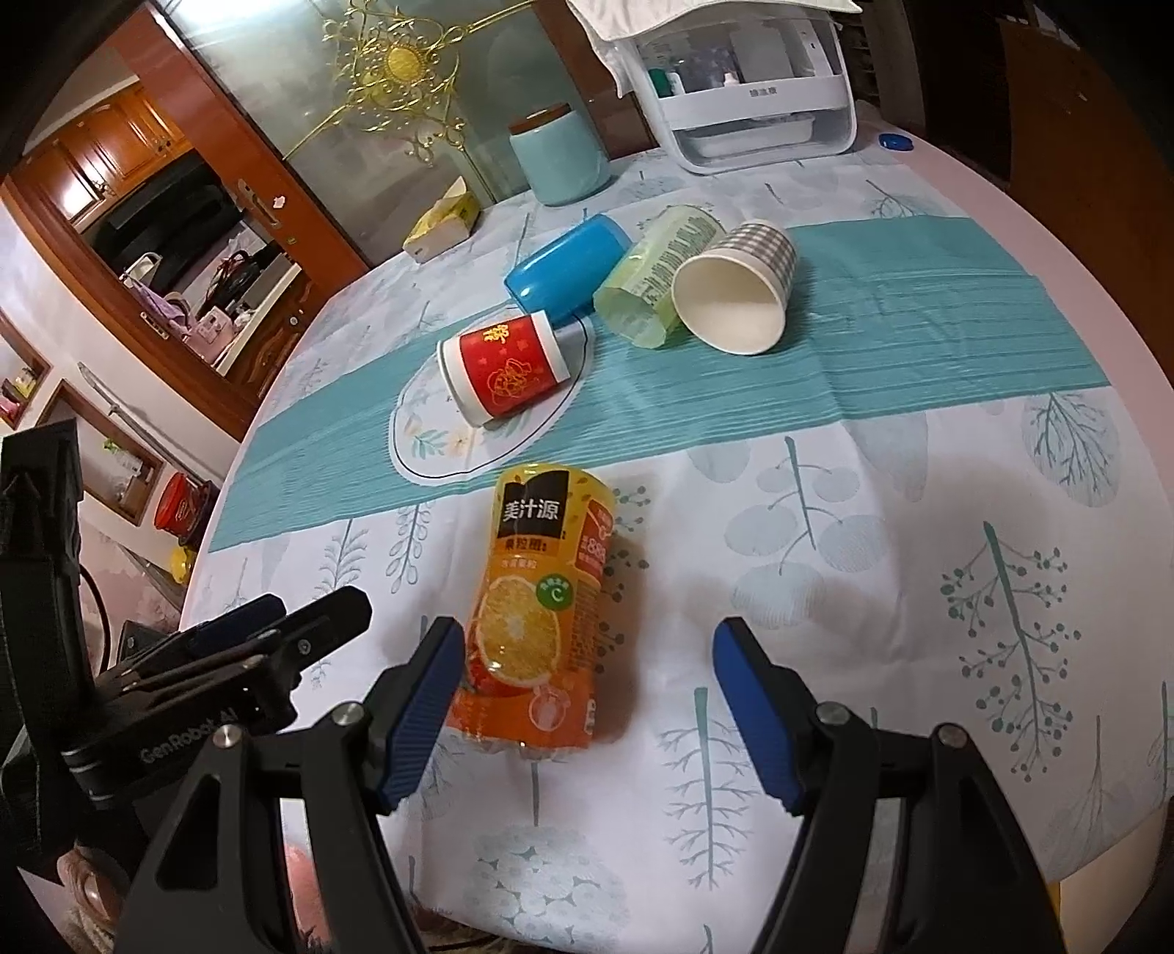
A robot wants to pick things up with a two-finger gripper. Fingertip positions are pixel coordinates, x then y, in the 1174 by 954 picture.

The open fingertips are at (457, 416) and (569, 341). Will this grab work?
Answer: Yes

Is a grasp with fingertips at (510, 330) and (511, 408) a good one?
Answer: Yes

